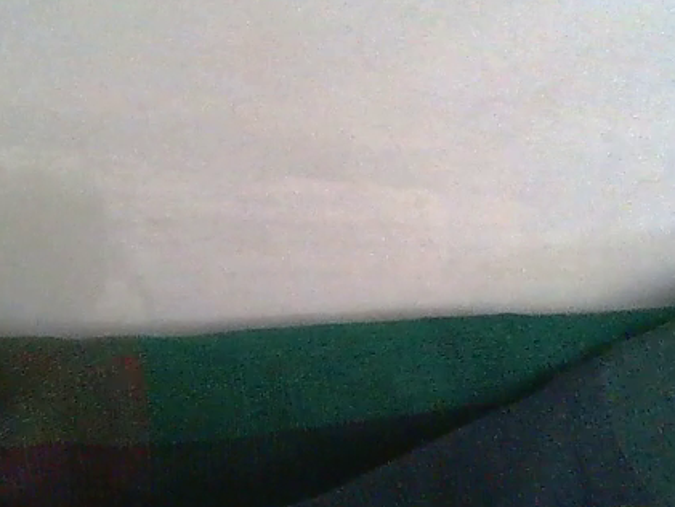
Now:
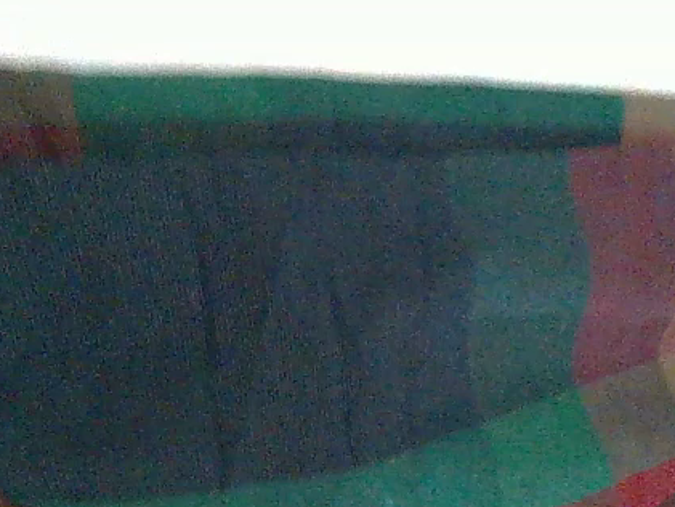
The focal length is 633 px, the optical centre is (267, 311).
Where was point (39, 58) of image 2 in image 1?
[85, 315]
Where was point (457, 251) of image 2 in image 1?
out of view
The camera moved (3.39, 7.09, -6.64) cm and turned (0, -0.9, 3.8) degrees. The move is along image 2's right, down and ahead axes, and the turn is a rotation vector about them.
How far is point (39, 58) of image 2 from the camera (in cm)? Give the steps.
In image 1: (85, 315)
Lens distortion: small
With the camera's turn undone = (85, 315) rotated by (0, 0.9, -3.8) degrees = (96, 327)
Shift in y = 327 - 58 = 269 px
Pixels from centre = 327 - 311 = 16 px
Depth = (focal length · move down - pixels from centre · move ahead) / shift = (633 · 7.09 - 16 · (-6.64)) / 269 = (4487.97 - (-106.24)) / 269 = 4594.21 / 269 = 17.1 cm
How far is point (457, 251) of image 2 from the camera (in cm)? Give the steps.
In image 1: out of view, so can't triangulate
Depth by eye ≈ 19.4 cm
